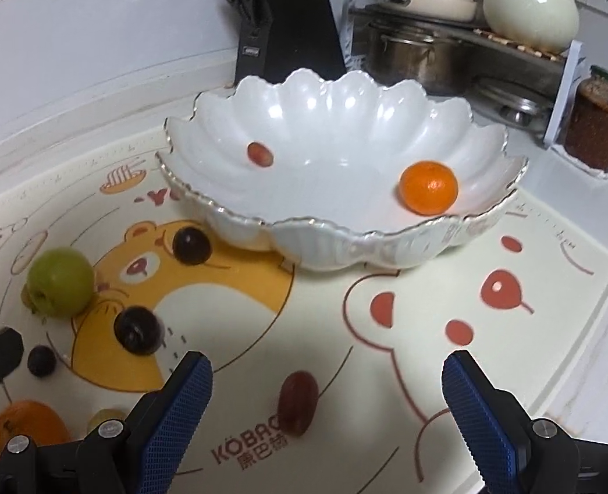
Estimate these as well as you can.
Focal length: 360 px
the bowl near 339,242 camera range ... 0.172 metres
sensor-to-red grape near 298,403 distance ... 0.161 metres
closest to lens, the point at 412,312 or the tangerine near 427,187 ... the point at 412,312
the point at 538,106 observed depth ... 0.412 metres
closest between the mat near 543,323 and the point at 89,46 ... the mat near 543,323
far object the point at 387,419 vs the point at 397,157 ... the point at 397,157
